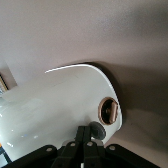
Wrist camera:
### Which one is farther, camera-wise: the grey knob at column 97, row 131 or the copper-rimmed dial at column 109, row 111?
copper-rimmed dial

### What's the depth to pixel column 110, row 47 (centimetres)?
19.3

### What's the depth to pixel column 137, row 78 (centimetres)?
18.1

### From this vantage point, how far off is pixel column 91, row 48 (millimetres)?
220

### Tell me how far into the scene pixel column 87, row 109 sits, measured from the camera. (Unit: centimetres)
17.0

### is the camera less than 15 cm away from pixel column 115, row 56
No.

